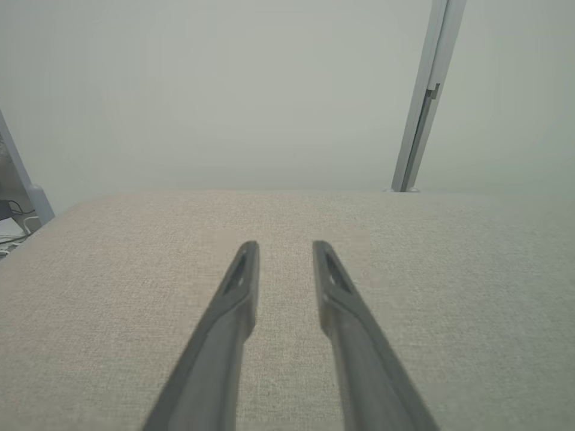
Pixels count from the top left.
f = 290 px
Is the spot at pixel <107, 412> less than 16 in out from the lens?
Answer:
Yep
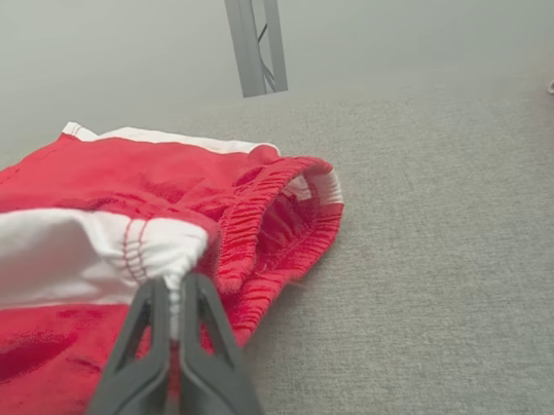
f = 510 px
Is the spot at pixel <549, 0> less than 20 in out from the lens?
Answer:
Nope
